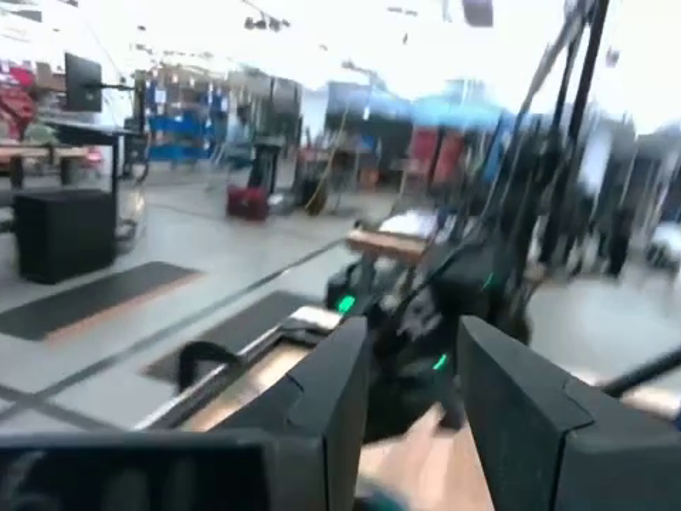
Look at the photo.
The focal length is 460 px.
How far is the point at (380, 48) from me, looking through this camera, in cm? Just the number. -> 522.9
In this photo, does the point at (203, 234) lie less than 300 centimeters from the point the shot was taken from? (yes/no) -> no
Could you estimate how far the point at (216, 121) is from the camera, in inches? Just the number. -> 229.1
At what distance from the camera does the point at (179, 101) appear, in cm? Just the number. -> 560.5
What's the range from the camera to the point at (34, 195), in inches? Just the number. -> 124.6
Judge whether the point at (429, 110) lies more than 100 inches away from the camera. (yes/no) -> yes
